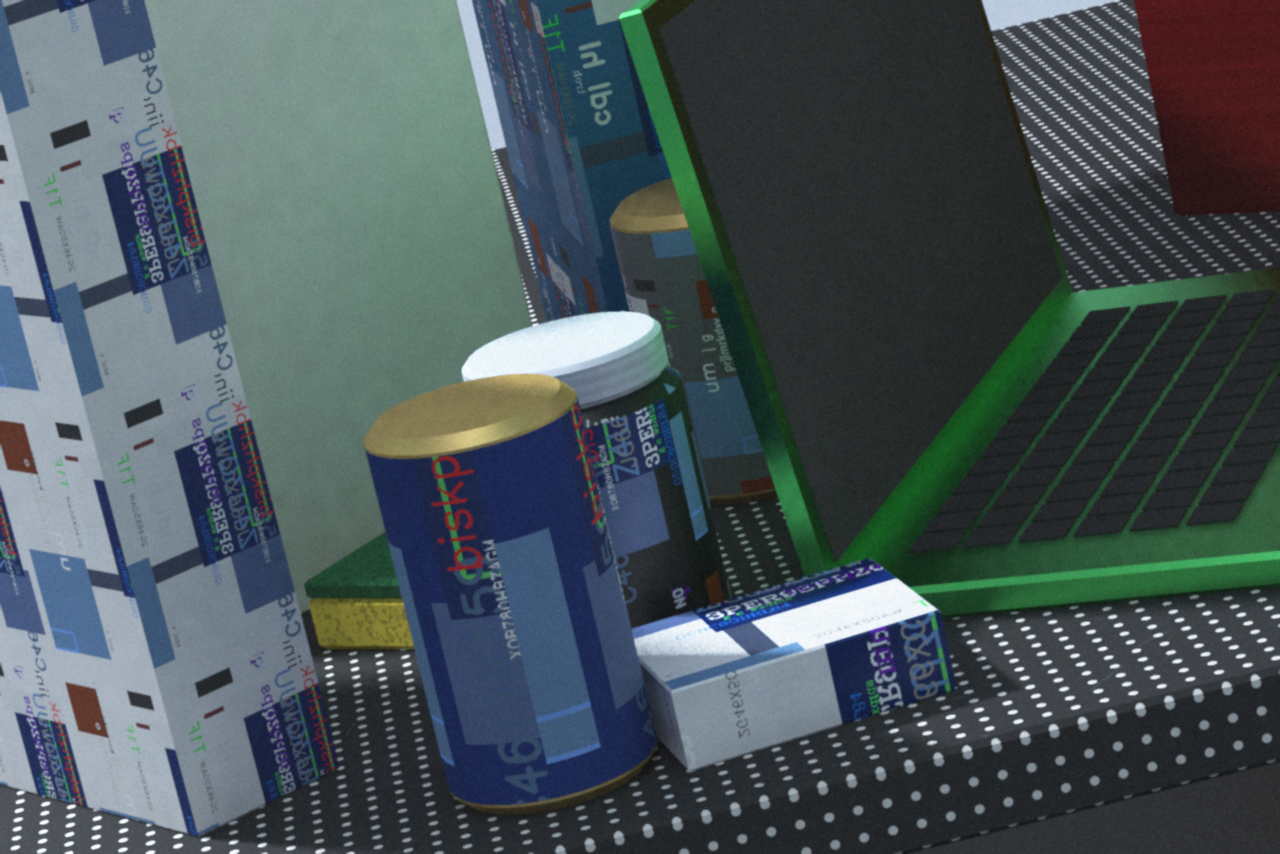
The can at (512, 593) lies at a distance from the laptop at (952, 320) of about 0.3m.
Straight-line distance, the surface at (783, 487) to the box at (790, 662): 0.1m.
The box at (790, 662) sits 1.3m from the camera.
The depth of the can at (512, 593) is 1.3m.
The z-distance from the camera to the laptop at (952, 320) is 1.6m.
